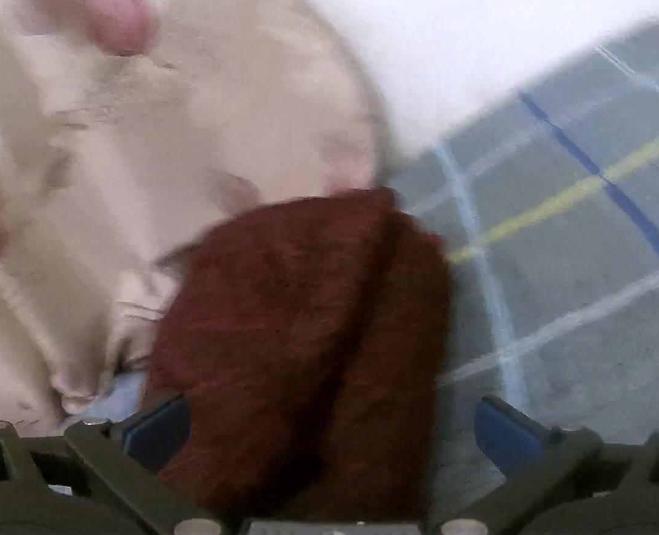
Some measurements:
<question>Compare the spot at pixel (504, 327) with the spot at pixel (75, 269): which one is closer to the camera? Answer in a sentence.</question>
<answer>Of the spot at pixel (504, 327) and the spot at pixel (75, 269), nearest the camera position is the spot at pixel (504, 327).</answer>
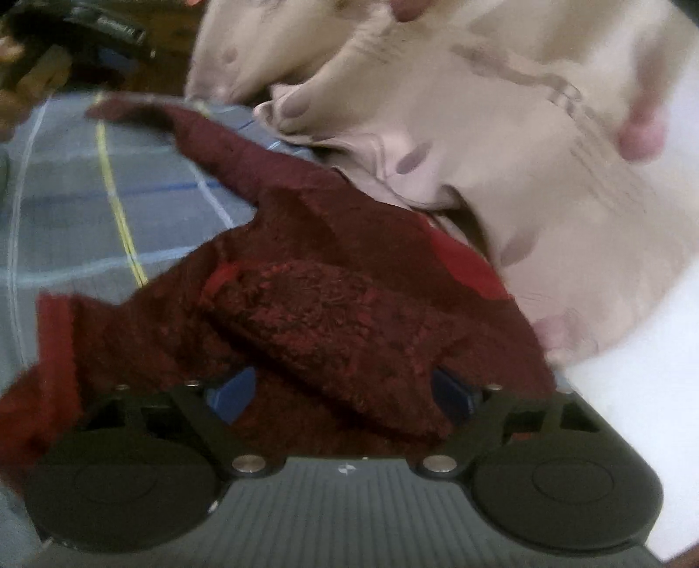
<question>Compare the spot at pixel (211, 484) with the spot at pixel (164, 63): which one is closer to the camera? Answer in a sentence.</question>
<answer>Of the spot at pixel (211, 484) and the spot at pixel (164, 63), nearest the camera position is the spot at pixel (211, 484).</answer>
